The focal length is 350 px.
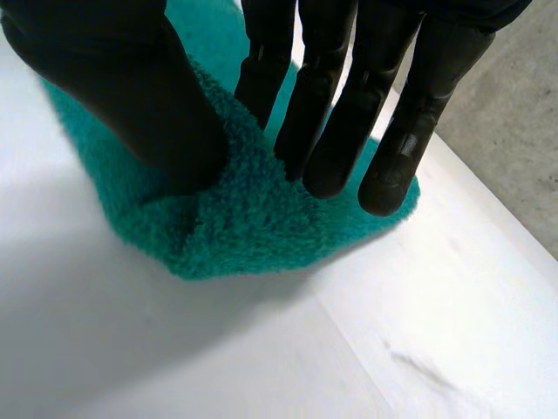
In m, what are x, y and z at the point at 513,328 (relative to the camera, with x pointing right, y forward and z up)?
(0.183, 0.263, -0.094)

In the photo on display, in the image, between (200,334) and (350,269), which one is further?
(350,269)

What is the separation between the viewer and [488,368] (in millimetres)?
207

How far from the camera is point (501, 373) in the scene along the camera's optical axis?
0.21 m

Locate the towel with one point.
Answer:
(244, 218)

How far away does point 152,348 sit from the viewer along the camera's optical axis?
107mm

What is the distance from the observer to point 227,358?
0.386ft

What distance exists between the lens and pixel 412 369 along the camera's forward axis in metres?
0.17

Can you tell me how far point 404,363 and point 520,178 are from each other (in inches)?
20.60

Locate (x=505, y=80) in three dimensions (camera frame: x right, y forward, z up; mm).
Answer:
(371, 549, 203)

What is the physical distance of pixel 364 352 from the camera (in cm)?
15.7

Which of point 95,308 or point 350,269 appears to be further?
point 350,269

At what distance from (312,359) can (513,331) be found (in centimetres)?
21.1

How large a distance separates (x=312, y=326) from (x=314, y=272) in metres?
0.03

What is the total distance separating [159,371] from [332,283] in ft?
0.32

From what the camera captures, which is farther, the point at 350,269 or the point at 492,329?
the point at 492,329

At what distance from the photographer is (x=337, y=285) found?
17.6cm

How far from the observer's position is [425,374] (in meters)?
0.17
